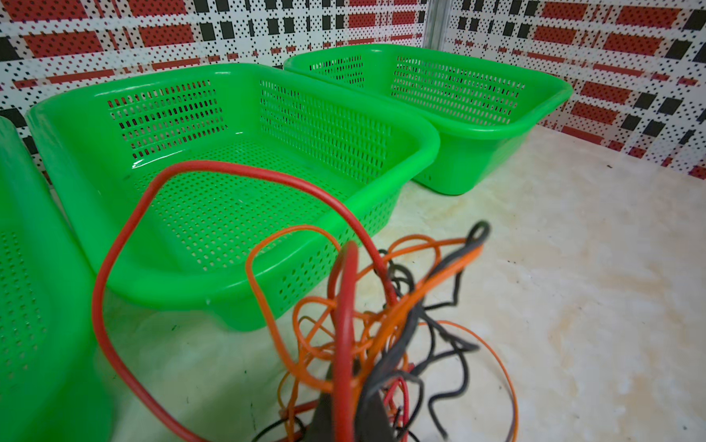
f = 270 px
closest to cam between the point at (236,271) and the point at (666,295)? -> point at (236,271)
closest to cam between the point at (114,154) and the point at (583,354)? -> point at (583,354)
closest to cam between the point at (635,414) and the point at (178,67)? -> point at (635,414)
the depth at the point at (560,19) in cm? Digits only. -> 49.1
